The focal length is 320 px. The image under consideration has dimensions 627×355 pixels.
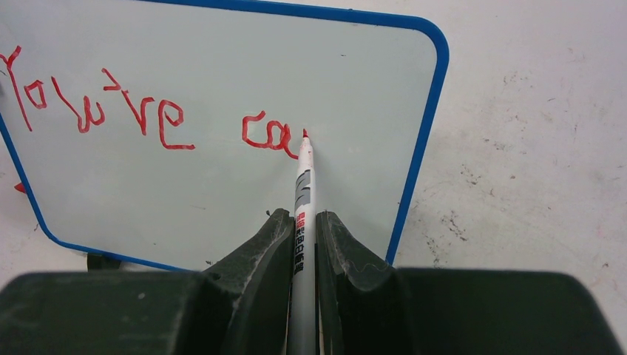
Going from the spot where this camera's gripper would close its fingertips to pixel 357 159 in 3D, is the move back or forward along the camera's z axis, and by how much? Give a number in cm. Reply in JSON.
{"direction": "forward", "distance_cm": 4.6}

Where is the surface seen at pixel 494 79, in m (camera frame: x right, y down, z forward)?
(0.209, -0.111, 0.363)

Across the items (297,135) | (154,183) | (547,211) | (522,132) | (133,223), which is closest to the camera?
(297,135)

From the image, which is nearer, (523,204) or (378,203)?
(378,203)

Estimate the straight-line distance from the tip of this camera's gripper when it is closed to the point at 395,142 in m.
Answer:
0.074

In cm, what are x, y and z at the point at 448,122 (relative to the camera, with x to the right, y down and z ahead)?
(14.8, -5.9, 34.4)

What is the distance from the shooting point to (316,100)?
0.183 meters

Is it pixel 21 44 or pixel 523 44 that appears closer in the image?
pixel 21 44

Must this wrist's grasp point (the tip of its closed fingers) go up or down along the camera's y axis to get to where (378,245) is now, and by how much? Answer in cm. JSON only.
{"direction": "down", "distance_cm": 2.9}

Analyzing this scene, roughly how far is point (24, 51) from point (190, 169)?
12.6 cm

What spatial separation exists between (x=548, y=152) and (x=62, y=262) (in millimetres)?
494

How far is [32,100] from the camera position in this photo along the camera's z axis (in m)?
0.221

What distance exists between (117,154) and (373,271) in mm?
222

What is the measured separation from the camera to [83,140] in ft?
0.757

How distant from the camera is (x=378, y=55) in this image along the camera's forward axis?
16.4cm

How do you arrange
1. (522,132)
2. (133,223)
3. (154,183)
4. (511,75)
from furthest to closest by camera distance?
1. (511,75)
2. (522,132)
3. (133,223)
4. (154,183)

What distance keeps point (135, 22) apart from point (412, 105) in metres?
0.163

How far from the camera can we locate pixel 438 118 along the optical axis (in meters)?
0.346

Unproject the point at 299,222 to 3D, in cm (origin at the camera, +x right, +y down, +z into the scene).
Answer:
(-0.5, 1.9, 13.4)

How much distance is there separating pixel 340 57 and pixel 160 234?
0.200 meters

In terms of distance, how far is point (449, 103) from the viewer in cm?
35.4

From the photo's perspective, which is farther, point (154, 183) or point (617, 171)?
point (617, 171)

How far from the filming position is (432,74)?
0.535ft

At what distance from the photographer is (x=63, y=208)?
0.268 meters

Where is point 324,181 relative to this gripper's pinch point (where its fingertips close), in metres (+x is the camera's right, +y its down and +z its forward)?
(0.012, -0.015, 0.059)

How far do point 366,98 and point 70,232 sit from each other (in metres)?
0.279

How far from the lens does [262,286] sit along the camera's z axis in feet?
0.207
